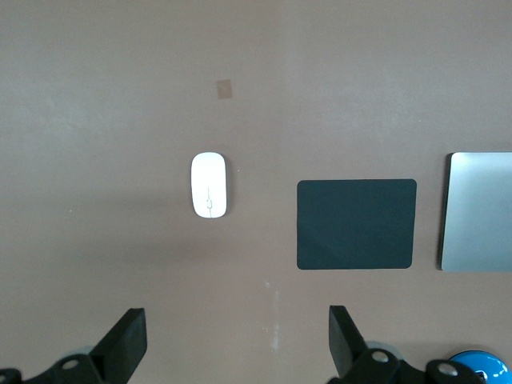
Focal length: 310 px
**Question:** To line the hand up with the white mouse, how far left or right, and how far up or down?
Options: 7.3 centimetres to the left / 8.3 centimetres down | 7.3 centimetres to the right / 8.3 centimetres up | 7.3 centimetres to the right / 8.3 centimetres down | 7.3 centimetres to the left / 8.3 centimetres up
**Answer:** 7.3 centimetres to the left / 8.3 centimetres up

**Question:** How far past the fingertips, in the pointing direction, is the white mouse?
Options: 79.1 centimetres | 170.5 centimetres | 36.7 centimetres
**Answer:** 36.7 centimetres

